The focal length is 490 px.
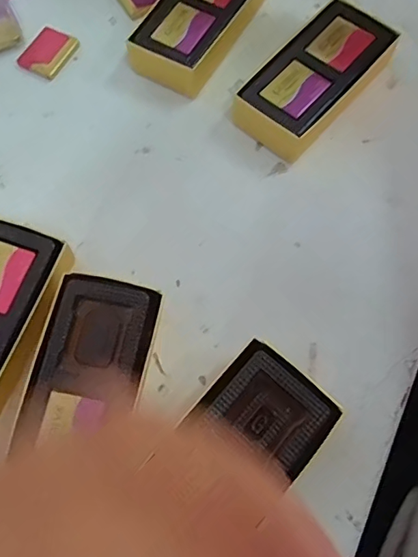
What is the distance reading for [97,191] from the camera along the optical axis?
0.33 meters

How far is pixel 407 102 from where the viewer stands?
1.152ft

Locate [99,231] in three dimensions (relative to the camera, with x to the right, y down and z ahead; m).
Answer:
(-0.073, -0.031, 0.322)

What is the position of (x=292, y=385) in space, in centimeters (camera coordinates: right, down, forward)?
(4.4, 5.6, 26.5)

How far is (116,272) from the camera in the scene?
1.033ft

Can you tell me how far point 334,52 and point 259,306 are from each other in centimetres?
18.1

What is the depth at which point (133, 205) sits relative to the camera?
32.8 cm

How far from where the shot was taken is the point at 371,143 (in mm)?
343

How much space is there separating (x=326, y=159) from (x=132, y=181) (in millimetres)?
133

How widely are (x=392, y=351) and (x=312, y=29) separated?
22.4cm

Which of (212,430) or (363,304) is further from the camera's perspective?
(363,304)

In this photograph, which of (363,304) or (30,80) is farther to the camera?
(30,80)

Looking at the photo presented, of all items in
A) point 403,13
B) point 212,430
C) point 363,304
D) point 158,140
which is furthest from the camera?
point 403,13

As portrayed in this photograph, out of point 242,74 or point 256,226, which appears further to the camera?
point 242,74

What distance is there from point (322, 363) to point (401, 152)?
0.16 m

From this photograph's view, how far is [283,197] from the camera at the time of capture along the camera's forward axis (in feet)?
1.09

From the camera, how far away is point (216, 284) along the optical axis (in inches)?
12.34

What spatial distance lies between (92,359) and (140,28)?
9.16 inches

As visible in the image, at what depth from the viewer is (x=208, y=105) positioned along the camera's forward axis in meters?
0.35

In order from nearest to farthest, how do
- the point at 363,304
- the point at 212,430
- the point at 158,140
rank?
the point at 212,430 < the point at 363,304 < the point at 158,140

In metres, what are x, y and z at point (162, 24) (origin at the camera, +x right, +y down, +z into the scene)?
(-0.033, -0.180, 0.339)

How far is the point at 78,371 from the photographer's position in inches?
10.54
